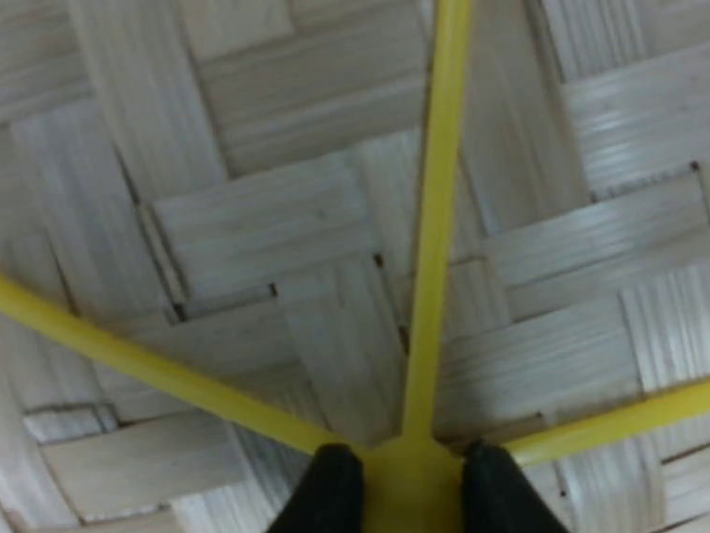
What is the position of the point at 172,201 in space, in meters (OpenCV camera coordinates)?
(-0.025, -0.009, 0.118)

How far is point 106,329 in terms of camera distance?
12.2 centimetres

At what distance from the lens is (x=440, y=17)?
0.366 feet

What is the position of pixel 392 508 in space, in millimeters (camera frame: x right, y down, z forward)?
(5, 31, 109)

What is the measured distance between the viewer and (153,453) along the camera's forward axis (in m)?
0.12

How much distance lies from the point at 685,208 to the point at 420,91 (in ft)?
0.13

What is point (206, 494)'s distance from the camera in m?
0.12

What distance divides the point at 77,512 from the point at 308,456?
0.120 feet

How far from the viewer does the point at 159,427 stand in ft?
0.40

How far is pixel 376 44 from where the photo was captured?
11.3 cm

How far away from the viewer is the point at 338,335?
4.74 inches

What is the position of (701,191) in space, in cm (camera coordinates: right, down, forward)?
(4.7, -1.0, 11.5)

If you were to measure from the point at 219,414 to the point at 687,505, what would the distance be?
6.9 cm

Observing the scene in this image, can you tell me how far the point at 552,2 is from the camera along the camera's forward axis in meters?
0.11

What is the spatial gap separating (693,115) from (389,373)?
54 mm

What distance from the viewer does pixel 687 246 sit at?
11.6 cm
